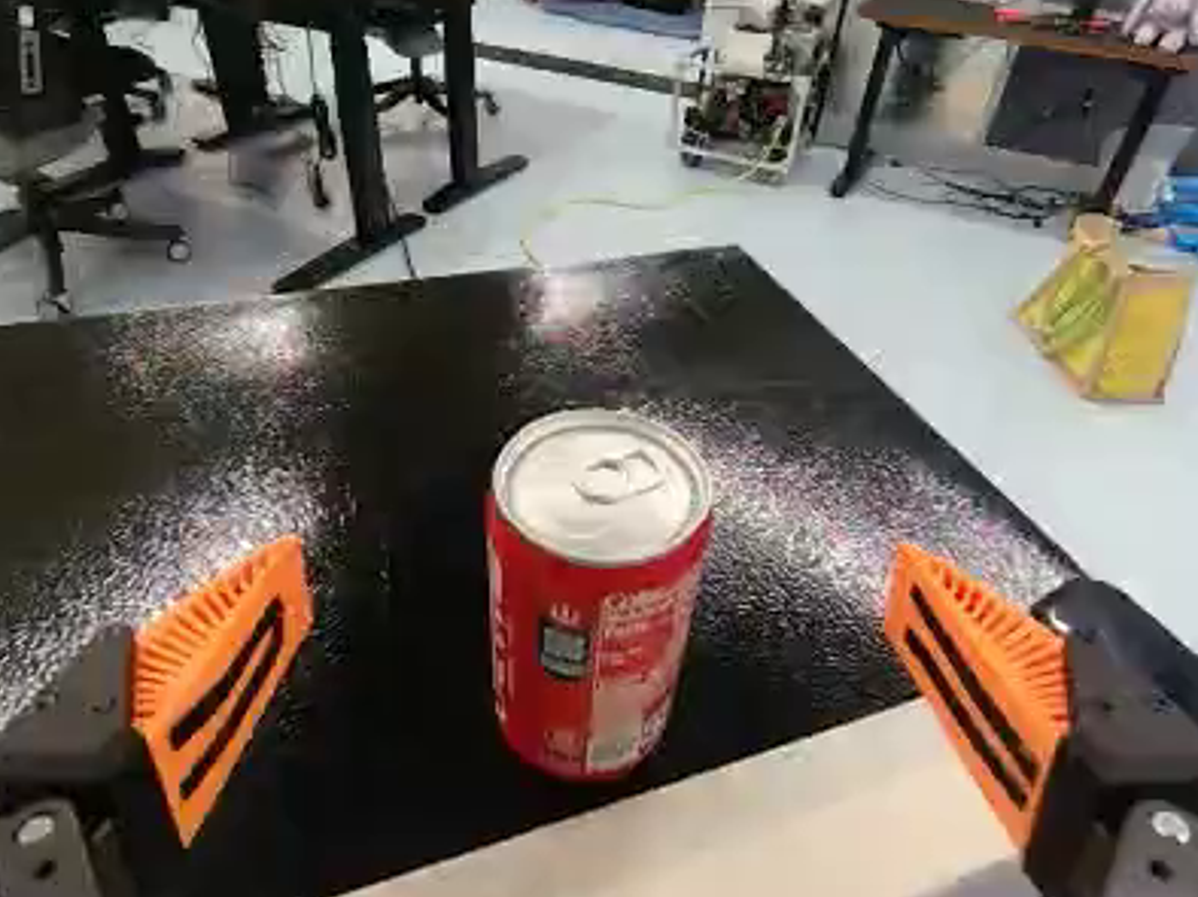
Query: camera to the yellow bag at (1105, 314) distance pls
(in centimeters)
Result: ~180.9 centimeters.
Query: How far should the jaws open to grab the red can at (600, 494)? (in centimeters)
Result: ~5.1 centimeters.
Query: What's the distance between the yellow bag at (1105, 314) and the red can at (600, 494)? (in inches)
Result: ~82.0 inches.
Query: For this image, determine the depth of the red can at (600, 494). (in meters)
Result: ~0.177 meters.
